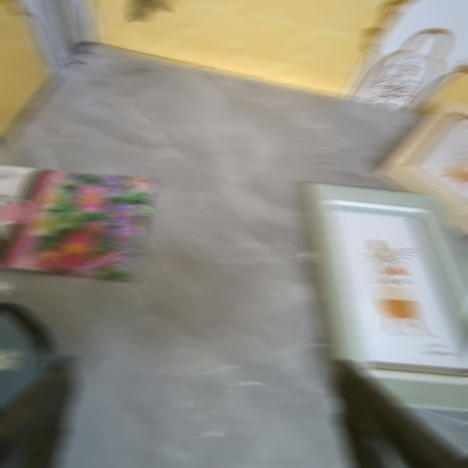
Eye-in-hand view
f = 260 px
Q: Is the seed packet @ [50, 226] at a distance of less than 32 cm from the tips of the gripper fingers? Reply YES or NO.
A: YES
